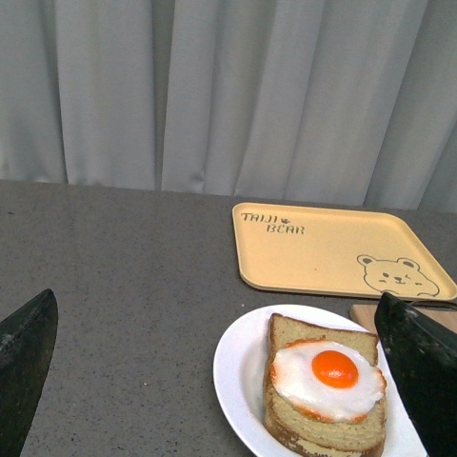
1. Camera distance of the plate at (241, 352)?
approx. 40.0 centimeters
2. Up or down, going by the wrist camera, to point the end effector at the slice?
down
3. What planar move lines the claw up with the plate at (241, 352), no forward motion?
right: 5.6 centimeters / down: 24.1 centimeters
